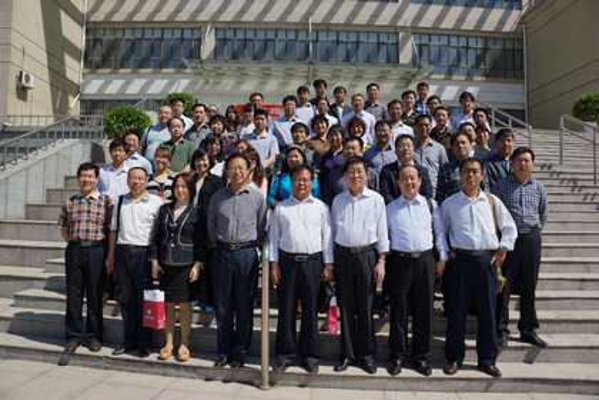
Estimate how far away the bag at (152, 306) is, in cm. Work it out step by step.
Opposite edges: (154, 288), (154, 329)
Real size ≈ 35.3 cm
Size in pixels = 329 - 288 = 41 px
Focal length ≈ 450 px
Distance from the camera = focal length * real size / size in pixels = 450 * 35.3 / 41 = 387.4 cm
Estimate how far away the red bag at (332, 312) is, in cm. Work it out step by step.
Opposite edges: (333, 295), (333, 334)
Real size ≈ 33.1 cm
Size in pixels = 334 - 295 = 39 px
Distance from the camera = focal length * real size / size in pixels = 450 * 33.1 / 39 = 381.9 cm
